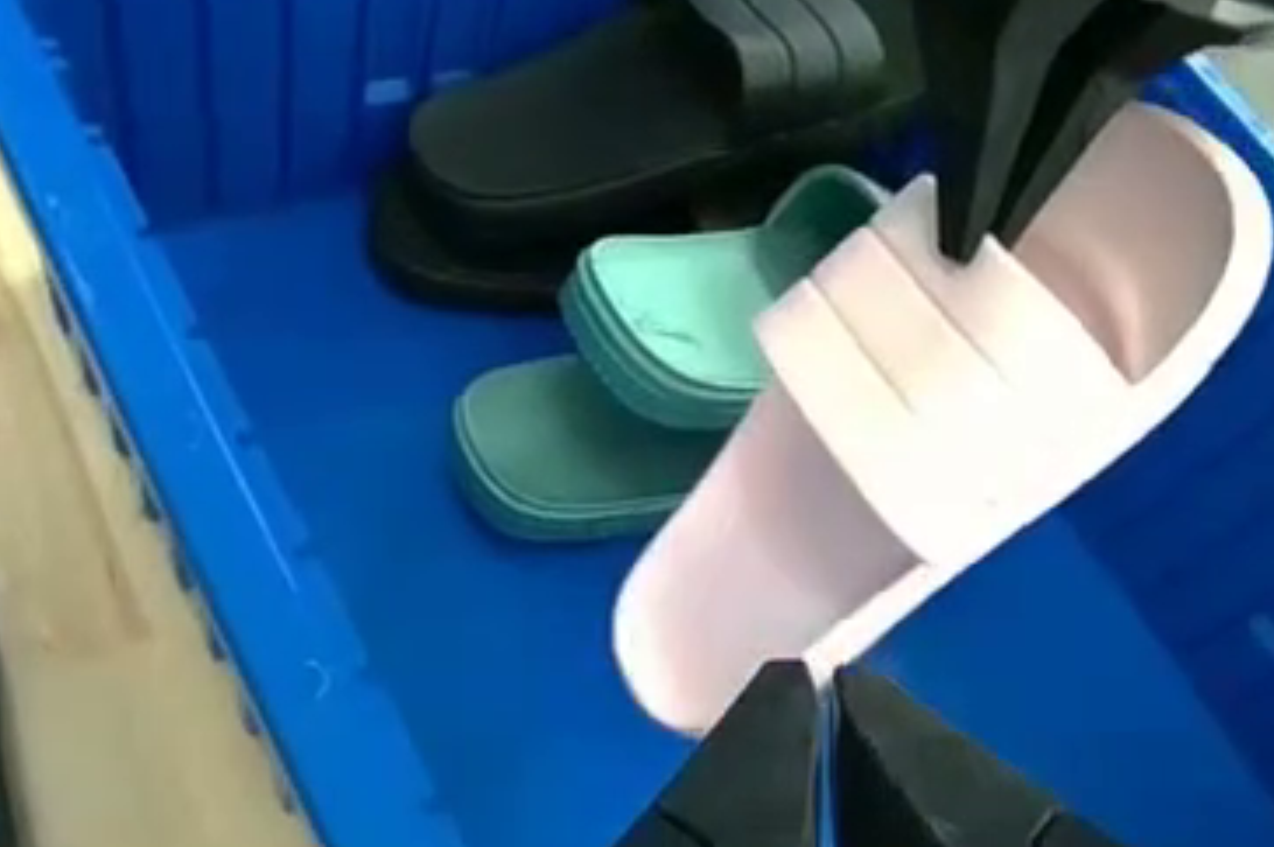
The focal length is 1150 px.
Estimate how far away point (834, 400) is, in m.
0.309
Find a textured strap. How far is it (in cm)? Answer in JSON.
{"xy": [789, 29], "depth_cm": 48.4}
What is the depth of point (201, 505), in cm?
23.7
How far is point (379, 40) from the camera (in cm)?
48.0
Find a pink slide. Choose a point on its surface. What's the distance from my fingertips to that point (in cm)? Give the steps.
Where the fingertips would meet: pixel (854, 713), depth ≈ 10.9 cm
Pink slide: pixel (974, 379), depth ≈ 29.0 cm
Forward = object depth - fingertip depth = 29.0 - 10.9 = 18.1 cm
Right of the fingertips ≈ 4.8 cm
Down from the fingertips ≈ -5.4 cm
Straight-line distance = √(forward² + right² + down²) = √(18.1² + 4.8² + (-5.4)²) = 19.5 cm
